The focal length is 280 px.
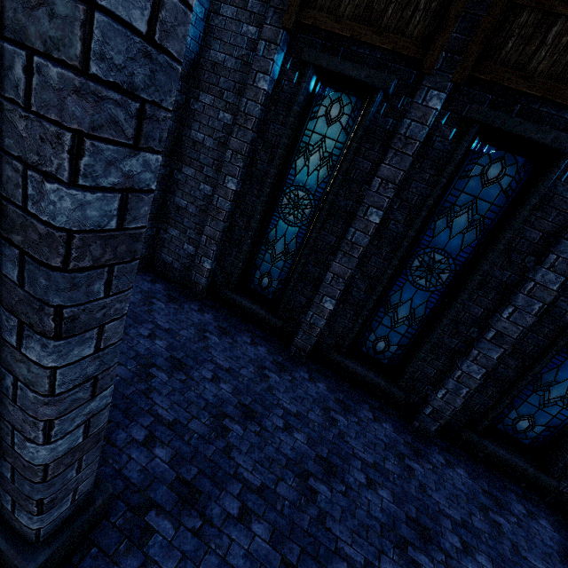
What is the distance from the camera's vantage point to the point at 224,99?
226 inches

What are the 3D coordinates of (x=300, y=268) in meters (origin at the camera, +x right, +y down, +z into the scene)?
(0.35, -0.34, 6.13)

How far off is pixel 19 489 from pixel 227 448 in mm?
2468

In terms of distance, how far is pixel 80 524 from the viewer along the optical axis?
2.44 meters

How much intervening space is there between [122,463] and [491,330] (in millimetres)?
5917

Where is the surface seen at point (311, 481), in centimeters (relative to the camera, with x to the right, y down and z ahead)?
(39, 284, 408)

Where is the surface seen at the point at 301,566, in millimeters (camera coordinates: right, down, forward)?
(193, 3151, 3166)

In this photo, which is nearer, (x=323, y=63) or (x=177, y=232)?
(x=323, y=63)

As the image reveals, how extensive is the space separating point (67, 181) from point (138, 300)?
5577 mm

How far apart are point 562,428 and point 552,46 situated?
636 centimetres

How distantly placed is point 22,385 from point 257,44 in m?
6.29

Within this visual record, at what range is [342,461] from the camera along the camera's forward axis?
457cm

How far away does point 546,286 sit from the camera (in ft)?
14.9

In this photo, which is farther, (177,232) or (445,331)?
(177,232)

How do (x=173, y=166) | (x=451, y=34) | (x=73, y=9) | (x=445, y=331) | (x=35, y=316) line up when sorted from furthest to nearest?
(x=173, y=166) → (x=445, y=331) → (x=451, y=34) → (x=35, y=316) → (x=73, y=9)

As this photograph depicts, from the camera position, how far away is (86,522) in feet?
8.30

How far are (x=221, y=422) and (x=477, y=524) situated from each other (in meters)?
4.40

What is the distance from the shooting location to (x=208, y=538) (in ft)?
10.1

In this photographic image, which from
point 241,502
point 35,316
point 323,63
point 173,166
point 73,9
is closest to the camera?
point 73,9

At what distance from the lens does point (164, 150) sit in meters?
6.14

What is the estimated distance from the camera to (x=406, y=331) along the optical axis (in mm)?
5988

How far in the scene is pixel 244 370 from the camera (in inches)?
218

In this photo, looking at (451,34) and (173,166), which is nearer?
(451,34)
